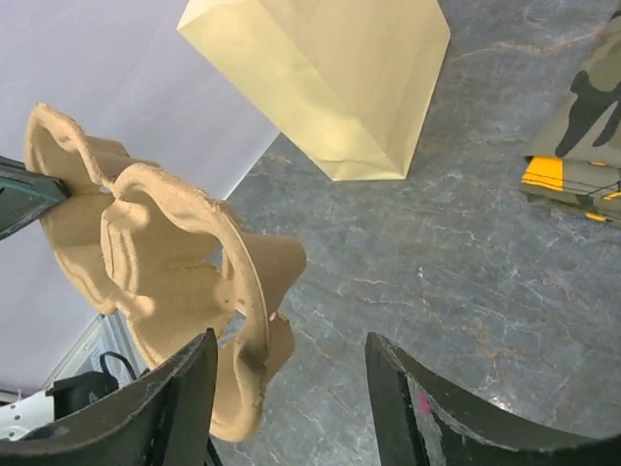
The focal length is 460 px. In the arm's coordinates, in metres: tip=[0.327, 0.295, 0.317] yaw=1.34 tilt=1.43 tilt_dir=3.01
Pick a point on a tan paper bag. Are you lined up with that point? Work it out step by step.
Tan paper bag: at (341, 72)
Where the gripper would land, going straight down: (504, 462)
Offset right in the image ≈ -0.036 m
Offset up in the image ≈ 0.327 m
Image right, in the arm's axes = (cos(yaw), sin(yaw)) = (cos(1.34), sin(1.34)) = (0.229, 0.973)
Image up, in the arm's axes = (-sin(yaw), cos(yaw)) = (-0.973, 0.229)
Move = offset right × image right + offset up × image up = -0.036 × (0.229, 0.973) + 0.327 × (-0.973, 0.229) = (-0.326, 0.040) m
Goal = tip + move = (0.327, 0.295) + (-0.326, 0.040) = (0.001, 0.335) m
Length of the move = √((-0.326)² + 0.040²) = 0.328 m
Lined up (within 0.02 m)? 0.328 ≥ 0.02, so no
